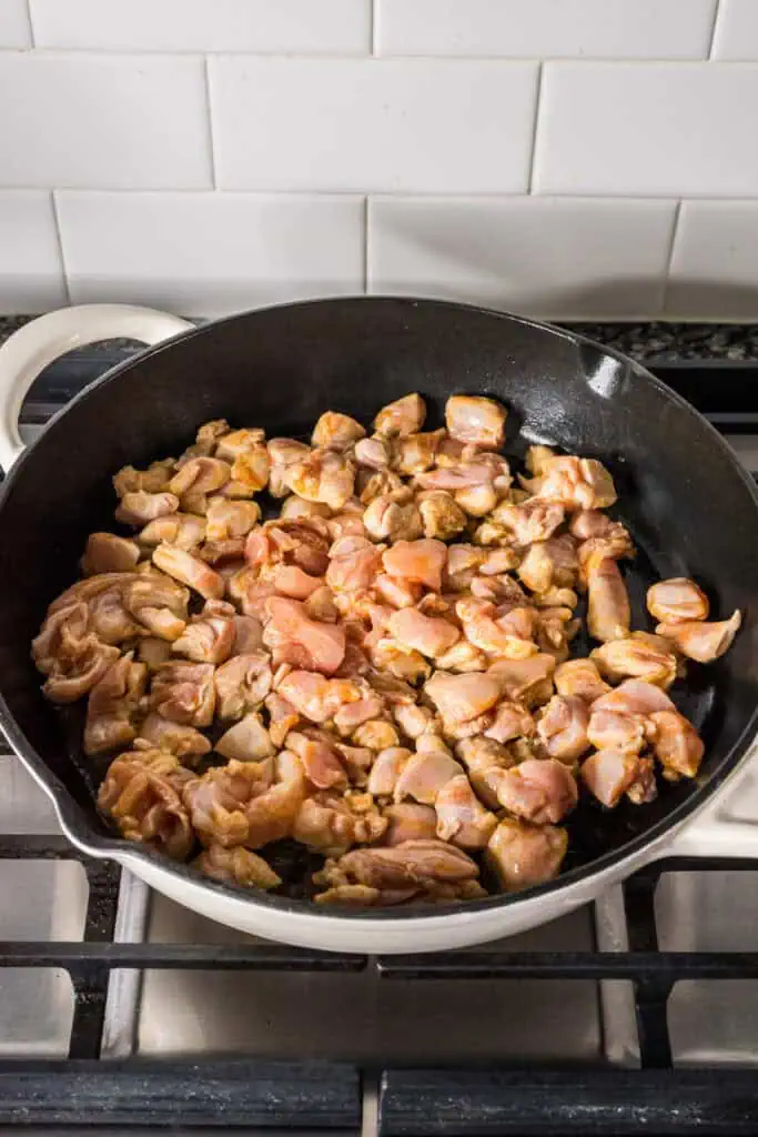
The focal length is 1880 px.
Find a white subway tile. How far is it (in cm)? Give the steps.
Position in the image: (373, 124)
Opposite edges: (214, 122), (532, 127)
Span in the image = √((532 − 214)² + (127 − 122)²) = 318 px
True span ≈ 14.0 cm
Distance = focal length × true span / span in the image = 1880 × 14.0 / 318 = 82.8 cm
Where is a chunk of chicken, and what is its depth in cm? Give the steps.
Position in the image: (407, 872)
Opposite edges: (321, 872), (477, 872)
Span in the image = 477 − 321 = 156 px
True span ≈ 5.7 cm
Distance = focal length × true span / span in the image = 1880 × 5.7 / 156 = 68.7 cm
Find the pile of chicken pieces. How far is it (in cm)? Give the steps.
Position in the image: (374, 656)
Opposite edges: (33, 645), (715, 656)
Span in the image = √((715 − 33)² + (656 − 645)²) = 682 px
True span ≈ 27.6 cm
Distance = focal length × true span / span in the image = 1880 × 27.6 / 682 = 76.1 cm
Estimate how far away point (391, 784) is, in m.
0.72
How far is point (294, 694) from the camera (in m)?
0.74
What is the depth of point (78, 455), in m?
0.81
